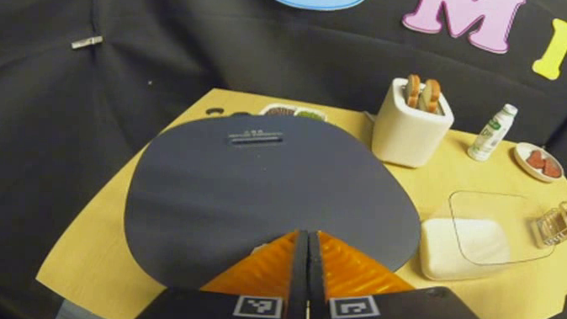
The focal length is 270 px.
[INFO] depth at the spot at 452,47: 59.3cm
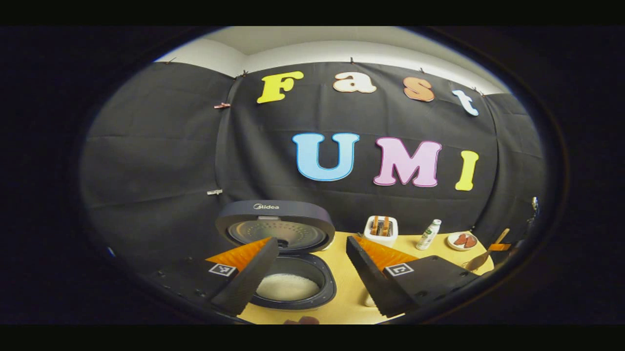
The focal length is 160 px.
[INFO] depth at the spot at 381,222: 54.3cm
